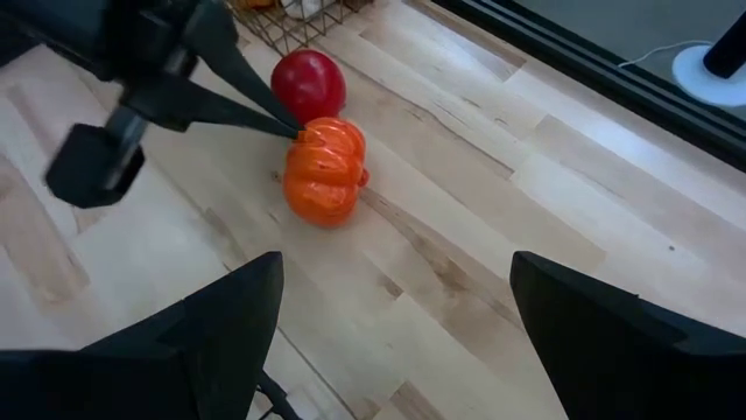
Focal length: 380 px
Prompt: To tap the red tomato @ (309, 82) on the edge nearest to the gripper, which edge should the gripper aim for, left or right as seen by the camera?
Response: Right.

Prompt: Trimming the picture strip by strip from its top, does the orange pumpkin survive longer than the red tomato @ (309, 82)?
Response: Yes.

